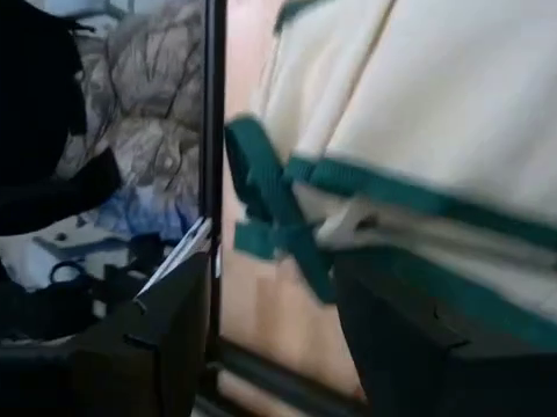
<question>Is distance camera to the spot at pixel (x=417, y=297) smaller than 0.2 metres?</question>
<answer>yes</answer>
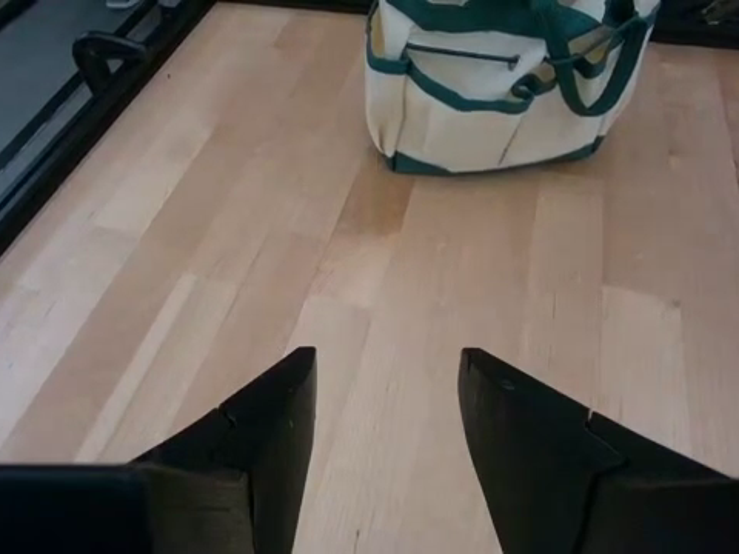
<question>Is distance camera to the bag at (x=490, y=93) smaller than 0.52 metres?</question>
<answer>yes</answer>
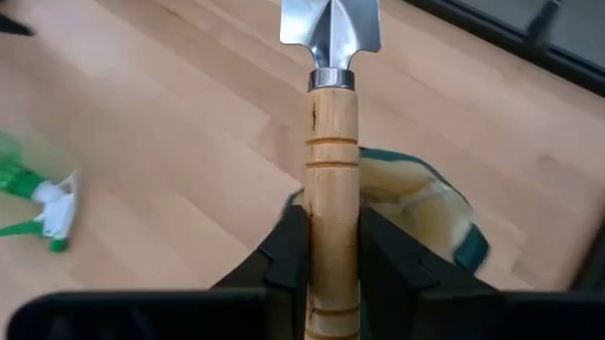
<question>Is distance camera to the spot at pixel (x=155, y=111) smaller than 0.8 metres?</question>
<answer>yes</answer>
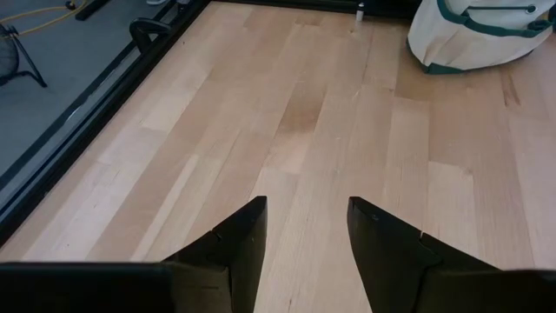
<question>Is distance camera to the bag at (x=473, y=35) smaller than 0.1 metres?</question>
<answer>no</answer>
